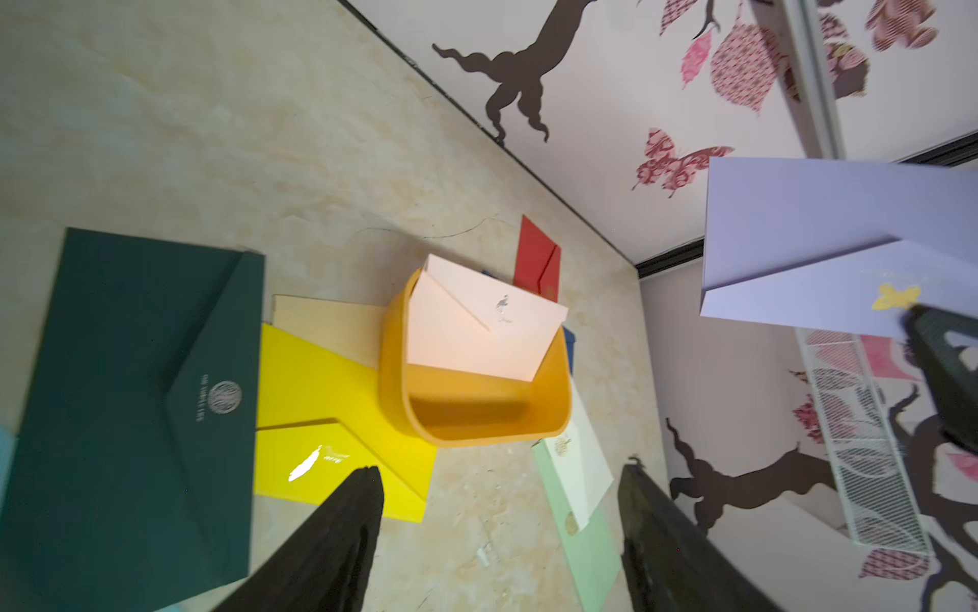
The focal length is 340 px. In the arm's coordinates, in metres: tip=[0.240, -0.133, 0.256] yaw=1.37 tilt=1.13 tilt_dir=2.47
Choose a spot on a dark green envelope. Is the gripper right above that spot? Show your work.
Dark green envelope: at (127, 515)
Where the gripper would land: (268, 483)
Offset right in the image ≈ -0.069 m
Offset up in the image ≈ -0.015 m
Image right, in the arm's axes = (cos(yaw), sin(yaw)) = (cos(1.37), sin(1.37)) = (0.199, 0.980)
Image up, in the arm's axes = (-sin(yaw), cos(yaw)) = (-0.980, 0.199)
Move = offset right * image right + offset up * image up = -0.069 * (0.199, 0.980) + (-0.015) * (-0.980, 0.199) = (0.001, -0.071) m
New position = tip + move = (0.240, -0.133) + (0.001, -0.071) = (0.241, -0.204) m
Distance to move = sqrt(0.001^2 + (-0.071)^2) = 0.071 m
Lined up (within 0.02 m)? 0.071 >= 0.02, so no
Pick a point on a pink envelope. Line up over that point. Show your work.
Pink envelope: at (480, 326)
Where the gripper would land: (268, 483)
Offset right in the image ≈ 0.155 m
Offset up in the image ≈ 0.141 m
Image right, in the arm's axes = (cos(yaw), sin(yaw)) = (cos(1.37), sin(1.37)) = (0.199, 0.980)
Image up, in the arm's axes = (-sin(yaw), cos(yaw)) = (-0.980, 0.199)
Move = offset right * image right + offset up * image up = 0.155 * (0.199, 0.980) + 0.141 * (-0.980, 0.199) = (-0.107, 0.180) m
New position = tip + move = (0.240, -0.133) + (-0.107, 0.180) = (0.133, 0.047) m
Distance to move = sqrt((-0.107)^2 + 0.180^2) = 0.209 m
Lined up already (within 0.02 m)? 0.209 >= 0.02, so no
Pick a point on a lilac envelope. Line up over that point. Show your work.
Lilac envelope: at (837, 243)
Where the gripper would land: (268, 483)
Offset right in the image ≈ 0.213 m
Offset up in the image ≈ 0.126 m
Image right, in the arm's axes = (cos(yaw), sin(yaw)) = (cos(1.37), sin(1.37)) = (0.199, 0.980)
Image up, in the arm's axes = (-sin(yaw), cos(yaw)) = (-0.980, 0.199)
Move = offset right * image right + offset up * image up = 0.213 * (0.199, 0.980) + 0.126 * (-0.980, 0.199) = (-0.081, 0.234) m
New position = tip + move = (0.240, -0.133) + (-0.081, 0.234) = (0.159, 0.101) m
Distance to move = sqrt((-0.081)^2 + 0.234^2) = 0.248 m
Lined up already (within 0.02 m)? 0.248 >= 0.02, so no
